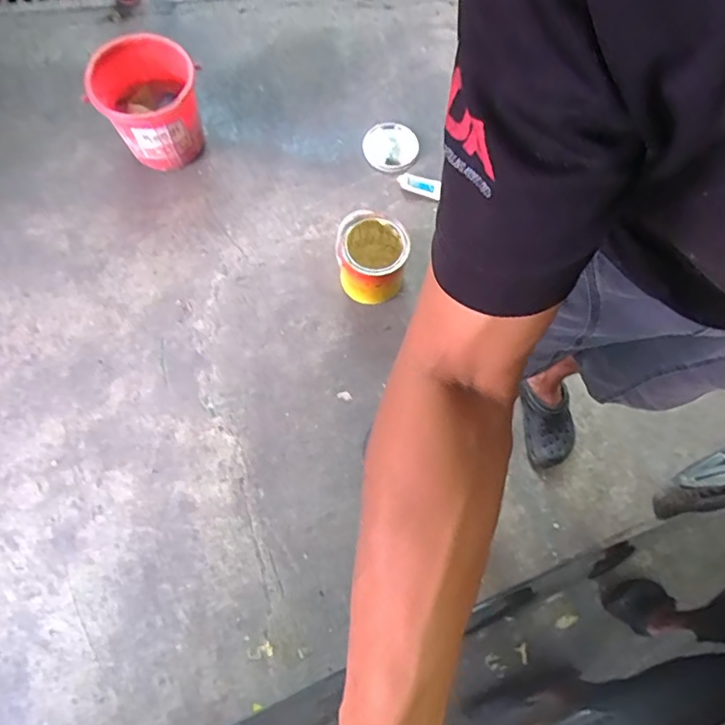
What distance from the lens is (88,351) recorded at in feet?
4.193

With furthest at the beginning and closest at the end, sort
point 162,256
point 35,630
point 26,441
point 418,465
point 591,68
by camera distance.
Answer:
point 162,256
point 26,441
point 35,630
point 418,465
point 591,68

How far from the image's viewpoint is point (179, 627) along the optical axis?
1.120 metres

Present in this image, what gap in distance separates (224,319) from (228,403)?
0.211 meters

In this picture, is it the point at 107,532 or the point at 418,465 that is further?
the point at 107,532

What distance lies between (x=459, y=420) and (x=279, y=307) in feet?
3.606

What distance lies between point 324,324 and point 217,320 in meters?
0.257

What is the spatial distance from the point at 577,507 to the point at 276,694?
0.748 meters

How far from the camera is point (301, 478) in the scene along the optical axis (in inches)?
48.14

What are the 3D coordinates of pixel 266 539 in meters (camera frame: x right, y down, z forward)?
(-0.209, 0.383, 1.185)

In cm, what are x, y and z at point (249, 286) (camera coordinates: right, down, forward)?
(-28.3, -19.0, 136.9)

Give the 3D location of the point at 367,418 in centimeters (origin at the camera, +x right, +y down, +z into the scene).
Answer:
(1.1, 13.2, 129.9)

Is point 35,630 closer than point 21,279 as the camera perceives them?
Yes

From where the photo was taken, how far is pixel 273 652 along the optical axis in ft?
3.652

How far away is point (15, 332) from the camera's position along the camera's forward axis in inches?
50.40

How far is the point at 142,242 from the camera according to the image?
142.2cm

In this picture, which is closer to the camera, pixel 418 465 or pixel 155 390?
pixel 418 465

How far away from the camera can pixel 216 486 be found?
121.1 cm

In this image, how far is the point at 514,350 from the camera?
27.7cm

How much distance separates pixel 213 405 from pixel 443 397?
3.415 feet

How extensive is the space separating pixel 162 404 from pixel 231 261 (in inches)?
15.38

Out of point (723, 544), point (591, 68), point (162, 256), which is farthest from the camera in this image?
point (162, 256)

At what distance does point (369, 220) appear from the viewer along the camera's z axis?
1.298 metres
